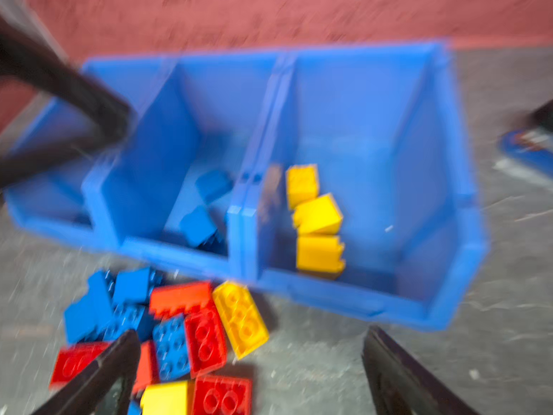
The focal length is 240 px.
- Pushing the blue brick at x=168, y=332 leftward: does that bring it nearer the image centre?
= no
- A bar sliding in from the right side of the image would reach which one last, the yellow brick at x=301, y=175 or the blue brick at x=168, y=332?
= the blue brick
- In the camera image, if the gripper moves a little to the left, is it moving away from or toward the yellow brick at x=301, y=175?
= away from
